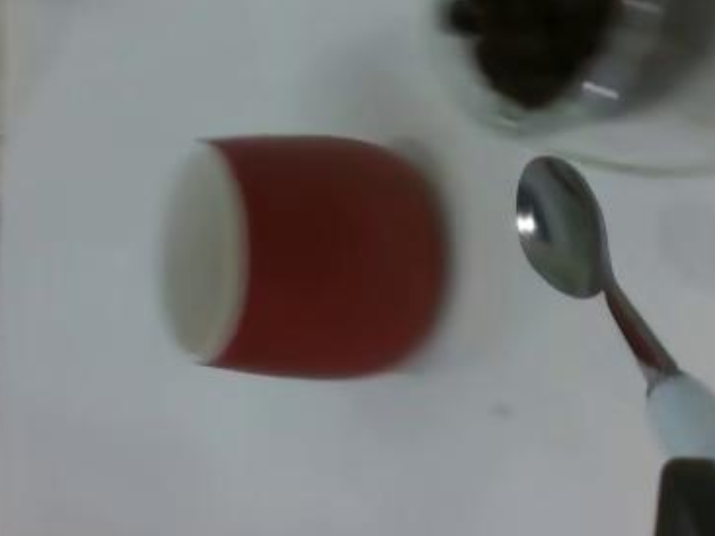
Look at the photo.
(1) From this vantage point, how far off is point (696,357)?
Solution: approx. 0.34 m
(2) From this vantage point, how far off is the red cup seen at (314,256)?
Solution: approx. 0.40 m
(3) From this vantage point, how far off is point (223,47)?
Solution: approx. 0.62 m
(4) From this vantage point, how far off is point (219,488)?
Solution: approx. 0.61 m
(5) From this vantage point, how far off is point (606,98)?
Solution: approx. 0.26 m
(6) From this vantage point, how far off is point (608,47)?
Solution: approx. 0.26 m
